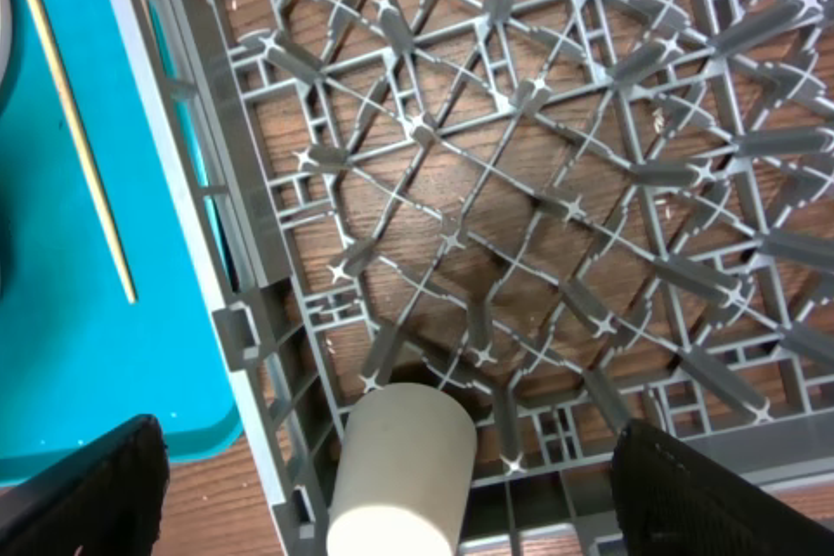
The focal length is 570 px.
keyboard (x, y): No keyboard in view
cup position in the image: x=401, y=496
